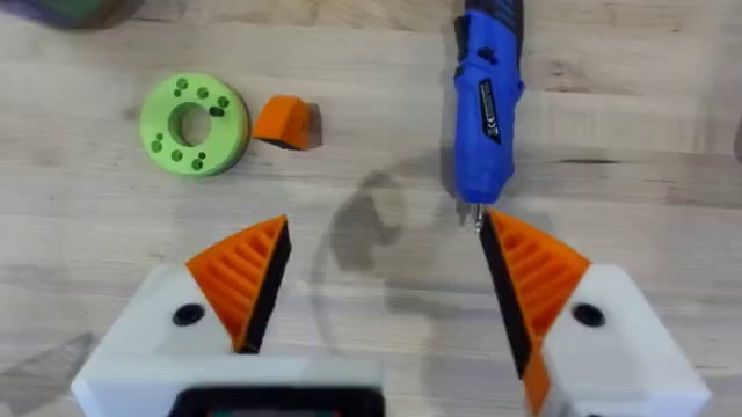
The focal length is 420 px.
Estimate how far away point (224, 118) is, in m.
0.356
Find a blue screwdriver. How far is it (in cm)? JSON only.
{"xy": [488, 81], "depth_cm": 32.5}
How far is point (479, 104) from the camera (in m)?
0.326
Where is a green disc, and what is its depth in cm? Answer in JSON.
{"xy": [187, 92], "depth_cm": 35.7}
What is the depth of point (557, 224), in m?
0.368
